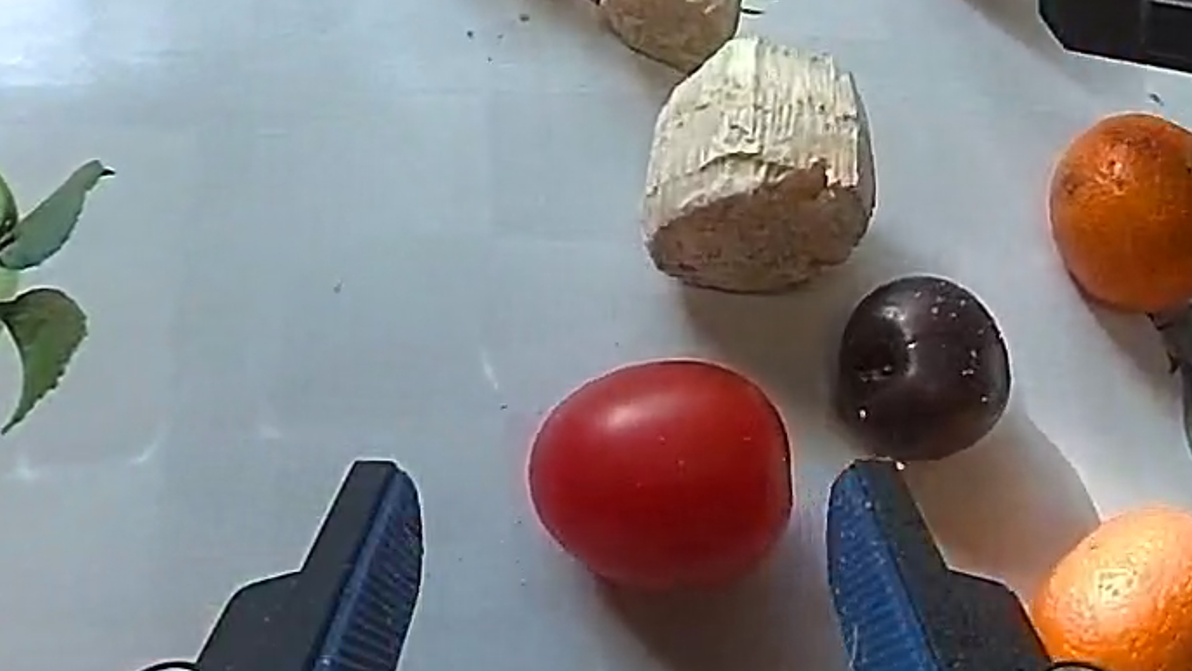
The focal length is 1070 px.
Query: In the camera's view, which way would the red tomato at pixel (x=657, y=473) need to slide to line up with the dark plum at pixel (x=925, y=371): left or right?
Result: right
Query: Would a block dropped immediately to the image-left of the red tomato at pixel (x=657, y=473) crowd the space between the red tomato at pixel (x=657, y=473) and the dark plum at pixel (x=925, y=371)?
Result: no
